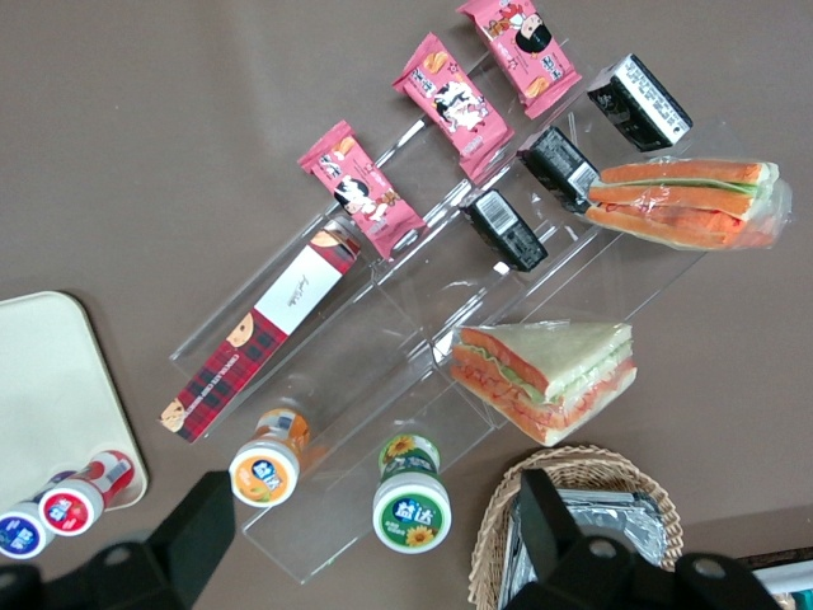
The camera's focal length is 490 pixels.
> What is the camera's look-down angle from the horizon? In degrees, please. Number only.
78
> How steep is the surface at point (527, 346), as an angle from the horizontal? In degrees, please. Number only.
83
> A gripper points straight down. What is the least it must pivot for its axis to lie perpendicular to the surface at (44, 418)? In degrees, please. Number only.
0
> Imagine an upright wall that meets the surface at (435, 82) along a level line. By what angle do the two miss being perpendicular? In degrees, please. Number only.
4
